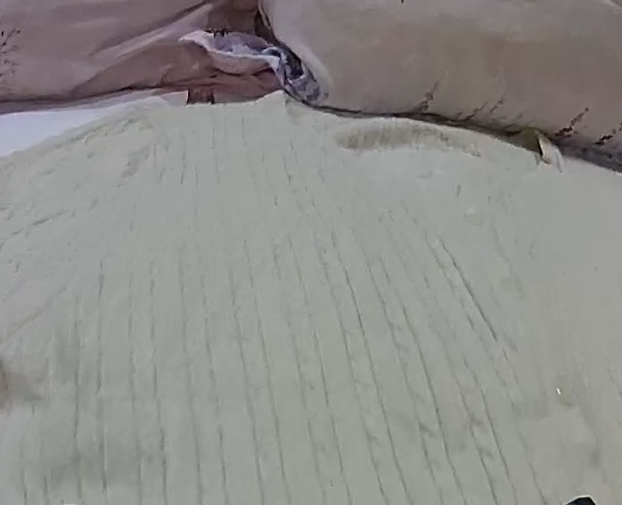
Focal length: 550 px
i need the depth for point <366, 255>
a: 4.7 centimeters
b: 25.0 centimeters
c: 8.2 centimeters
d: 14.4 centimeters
b
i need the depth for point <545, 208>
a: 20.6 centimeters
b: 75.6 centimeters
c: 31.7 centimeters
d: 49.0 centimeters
c
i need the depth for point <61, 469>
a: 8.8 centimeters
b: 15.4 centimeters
b
